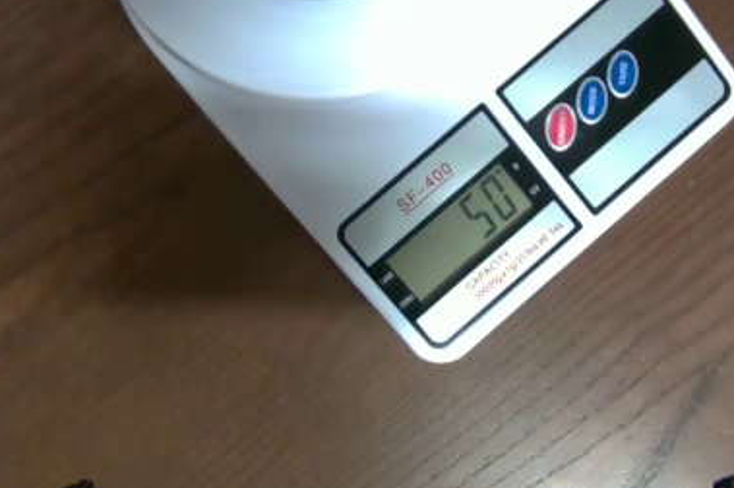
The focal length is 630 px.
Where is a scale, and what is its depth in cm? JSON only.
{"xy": [461, 103], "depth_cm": 21.4}
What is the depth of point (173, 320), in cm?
23.3
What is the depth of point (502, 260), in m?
0.219
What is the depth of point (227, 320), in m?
0.234
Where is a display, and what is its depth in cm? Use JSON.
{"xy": [475, 221], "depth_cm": 21.7}
